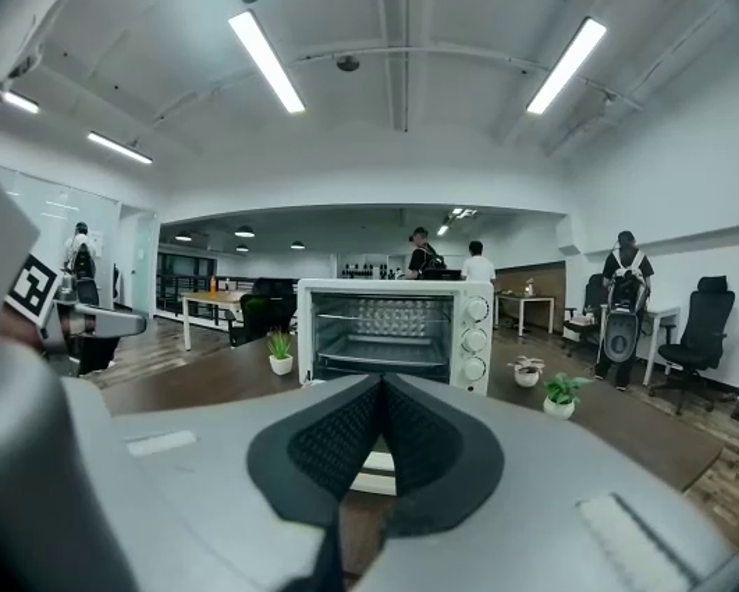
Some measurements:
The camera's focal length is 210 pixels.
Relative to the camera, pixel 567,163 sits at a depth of 2.13 meters.
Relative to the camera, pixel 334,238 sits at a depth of 4.59 meters.
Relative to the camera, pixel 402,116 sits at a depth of 2.30 meters.
